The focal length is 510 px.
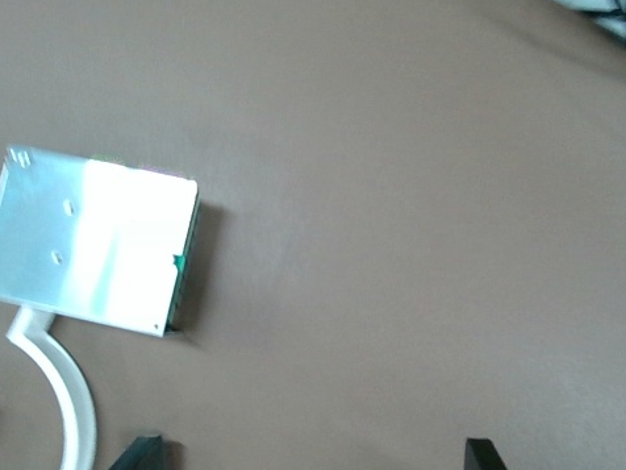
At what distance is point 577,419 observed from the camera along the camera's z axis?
12.59 inches

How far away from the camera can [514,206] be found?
34.5 centimetres

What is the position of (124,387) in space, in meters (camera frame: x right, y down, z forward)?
(-0.131, 0.106, 0.355)

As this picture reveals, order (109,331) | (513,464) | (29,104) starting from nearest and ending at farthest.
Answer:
1. (513,464)
2. (109,331)
3. (29,104)

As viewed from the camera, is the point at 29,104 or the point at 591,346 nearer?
the point at 591,346

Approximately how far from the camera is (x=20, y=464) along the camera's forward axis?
355mm

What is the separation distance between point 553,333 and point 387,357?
0.113 meters

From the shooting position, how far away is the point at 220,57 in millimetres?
382

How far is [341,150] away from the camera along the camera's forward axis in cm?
36.3

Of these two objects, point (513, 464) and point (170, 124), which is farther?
point (170, 124)

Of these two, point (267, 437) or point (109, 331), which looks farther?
point (109, 331)

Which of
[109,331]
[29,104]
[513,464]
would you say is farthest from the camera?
[29,104]

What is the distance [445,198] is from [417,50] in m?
0.108

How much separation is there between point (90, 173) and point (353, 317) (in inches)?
7.69

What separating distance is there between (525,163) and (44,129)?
1.134ft

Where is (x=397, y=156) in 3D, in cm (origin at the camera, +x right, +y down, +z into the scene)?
(6.0, -5.5, 35.8)

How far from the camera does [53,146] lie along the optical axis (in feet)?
1.265

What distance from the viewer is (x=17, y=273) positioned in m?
0.335

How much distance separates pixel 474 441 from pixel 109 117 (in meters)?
0.343

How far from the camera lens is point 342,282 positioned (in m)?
0.349

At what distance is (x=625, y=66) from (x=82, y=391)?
439 millimetres

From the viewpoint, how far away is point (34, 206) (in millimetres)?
339

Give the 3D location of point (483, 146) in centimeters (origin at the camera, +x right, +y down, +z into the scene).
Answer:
(11.9, -6.1, 35.3)
